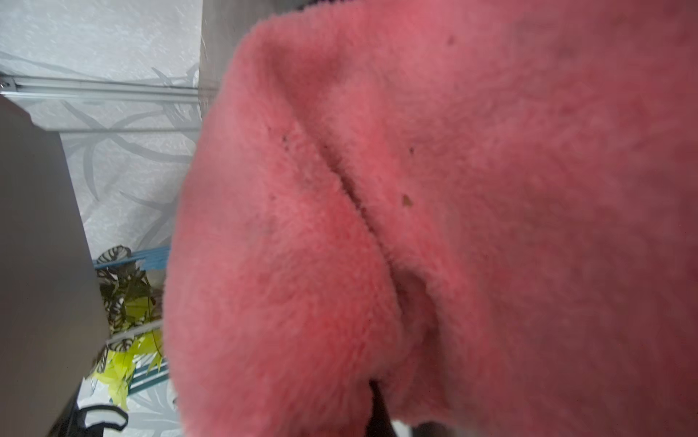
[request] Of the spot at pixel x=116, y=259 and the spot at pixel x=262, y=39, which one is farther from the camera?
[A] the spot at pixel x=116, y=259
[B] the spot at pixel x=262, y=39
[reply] [A]
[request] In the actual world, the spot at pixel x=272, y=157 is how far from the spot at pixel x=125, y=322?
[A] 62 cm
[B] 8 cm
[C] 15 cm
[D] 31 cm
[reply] [A]
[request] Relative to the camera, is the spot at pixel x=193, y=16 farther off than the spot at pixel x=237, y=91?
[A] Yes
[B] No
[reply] [A]
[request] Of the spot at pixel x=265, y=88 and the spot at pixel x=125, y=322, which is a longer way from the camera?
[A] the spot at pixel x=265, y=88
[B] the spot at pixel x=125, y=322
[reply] [B]
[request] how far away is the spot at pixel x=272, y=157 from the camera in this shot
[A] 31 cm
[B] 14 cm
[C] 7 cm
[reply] [C]
